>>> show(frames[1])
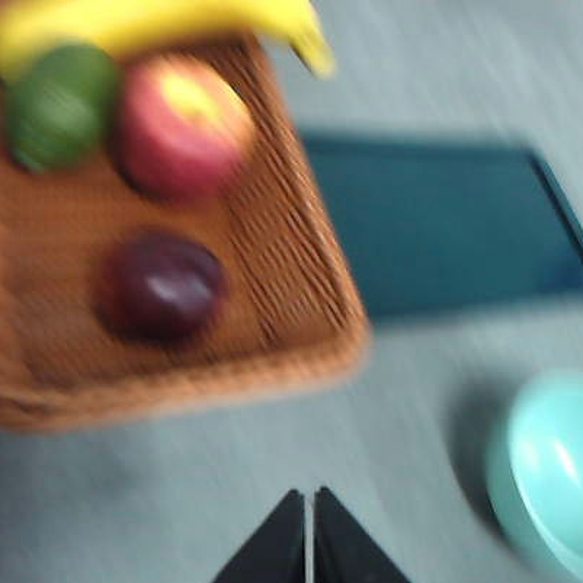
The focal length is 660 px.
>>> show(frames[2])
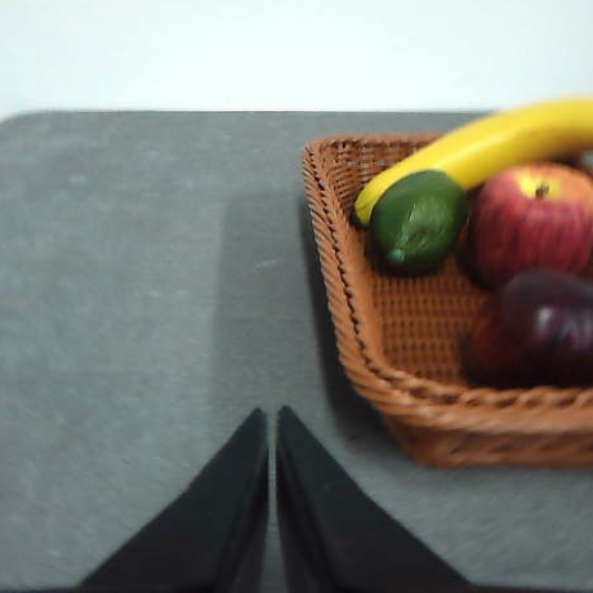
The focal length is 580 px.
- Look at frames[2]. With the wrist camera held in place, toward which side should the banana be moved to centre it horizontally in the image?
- Left
